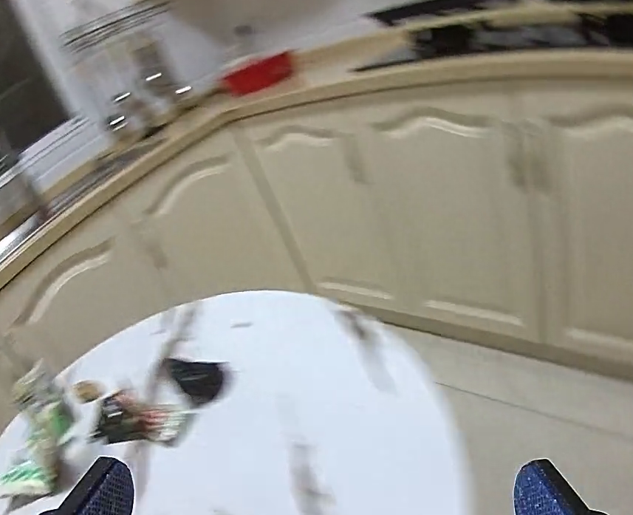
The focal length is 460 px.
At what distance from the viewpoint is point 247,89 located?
144.9cm

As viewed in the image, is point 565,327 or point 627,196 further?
point 565,327

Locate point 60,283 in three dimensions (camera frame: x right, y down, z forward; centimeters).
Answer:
(-61.7, 4.1, 98.3)

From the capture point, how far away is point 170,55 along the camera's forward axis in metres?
1.723

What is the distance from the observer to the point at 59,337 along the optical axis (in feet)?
3.225

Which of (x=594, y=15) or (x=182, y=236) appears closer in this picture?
(x=594, y=15)

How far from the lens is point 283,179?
1.322 meters

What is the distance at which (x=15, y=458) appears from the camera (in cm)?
41.5

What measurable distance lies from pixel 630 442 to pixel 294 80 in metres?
1.312

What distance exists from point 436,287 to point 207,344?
2.863 ft

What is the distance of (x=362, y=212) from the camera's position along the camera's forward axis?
1.214 m

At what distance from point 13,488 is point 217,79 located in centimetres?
182.9

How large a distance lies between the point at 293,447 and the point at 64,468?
0.256 m

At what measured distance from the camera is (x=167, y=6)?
1.674 metres

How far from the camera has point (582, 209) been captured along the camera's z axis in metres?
0.805

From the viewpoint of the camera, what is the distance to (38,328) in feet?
3.090

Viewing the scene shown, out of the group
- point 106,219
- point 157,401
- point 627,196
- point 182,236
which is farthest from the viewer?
point 182,236

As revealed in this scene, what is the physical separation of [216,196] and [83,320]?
506 millimetres

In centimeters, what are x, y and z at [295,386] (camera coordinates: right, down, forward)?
(-1.8, 10.5, 36.1)

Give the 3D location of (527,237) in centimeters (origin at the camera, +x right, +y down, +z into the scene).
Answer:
(46.1, -5.7, 93.3)

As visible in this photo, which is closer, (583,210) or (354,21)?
(583,210)

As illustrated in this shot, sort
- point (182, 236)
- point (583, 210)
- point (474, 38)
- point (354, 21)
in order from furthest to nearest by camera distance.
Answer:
point (354, 21), point (182, 236), point (474, 38), point (583, 210)

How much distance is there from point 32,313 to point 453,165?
101.9cm
